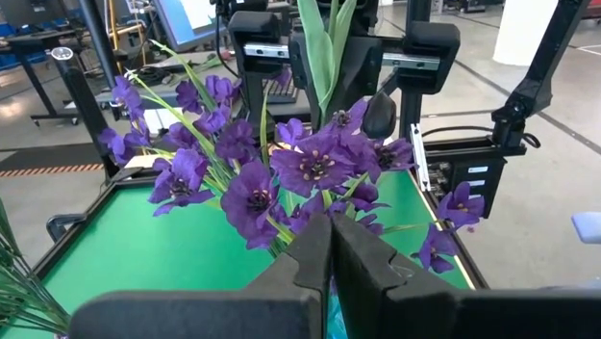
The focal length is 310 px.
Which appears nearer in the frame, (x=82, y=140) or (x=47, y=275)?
(x=47, y=275)

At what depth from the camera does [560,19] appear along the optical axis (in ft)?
1.817

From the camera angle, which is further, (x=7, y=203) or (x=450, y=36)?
(x=7, y=203)

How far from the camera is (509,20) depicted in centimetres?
357.7

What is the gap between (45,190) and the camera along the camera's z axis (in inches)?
95.73

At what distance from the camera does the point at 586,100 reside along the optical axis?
2846 millimetres

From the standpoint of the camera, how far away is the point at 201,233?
61.7 centimetres

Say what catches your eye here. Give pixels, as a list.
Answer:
- purple blooms (284,175)

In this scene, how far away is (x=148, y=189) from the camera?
2.541ft

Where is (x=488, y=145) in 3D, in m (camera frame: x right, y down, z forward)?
(0.461, -0.057, 0.752)

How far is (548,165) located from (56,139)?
4.425m

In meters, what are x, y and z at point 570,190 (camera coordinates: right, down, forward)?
(1.647, 0.126, 1.862)

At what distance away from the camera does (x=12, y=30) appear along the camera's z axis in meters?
3.332

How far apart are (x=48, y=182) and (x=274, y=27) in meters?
3.058

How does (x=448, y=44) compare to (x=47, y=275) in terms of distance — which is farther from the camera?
(x=47, y=275)

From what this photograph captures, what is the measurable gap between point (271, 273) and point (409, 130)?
0.692 metres

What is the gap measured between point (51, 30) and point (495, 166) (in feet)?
14.393

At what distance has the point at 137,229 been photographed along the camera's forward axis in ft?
2.116
